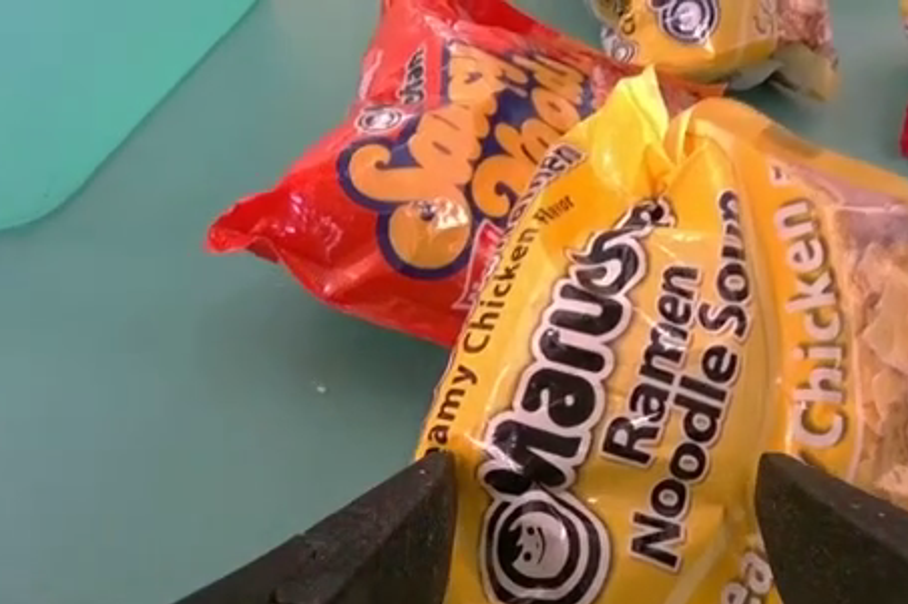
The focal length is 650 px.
Which side of the red packet @ column 444, row 171 needs a block so the yellow packet @ column 708, row 402 can't slide sideways into it, left or right, from the camera's view?

right

To push the yellow packet @ column 708, row 402 away from the red packet @ column 444, row 171, should I put my hand on the left or right side of the yellow packet @ column 708, row 402, as seen from the camera?

left

